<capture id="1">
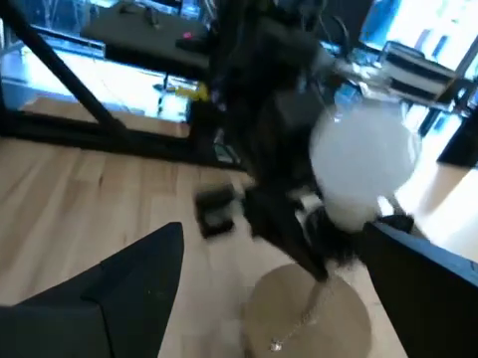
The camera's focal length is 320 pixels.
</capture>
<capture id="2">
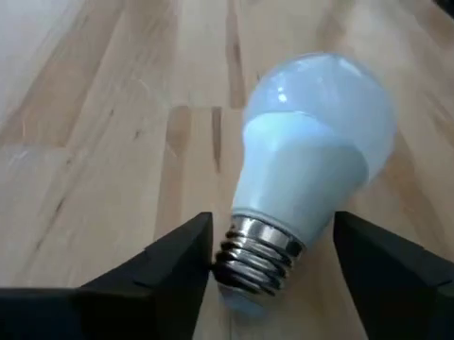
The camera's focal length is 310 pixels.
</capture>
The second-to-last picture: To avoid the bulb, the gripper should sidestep left.
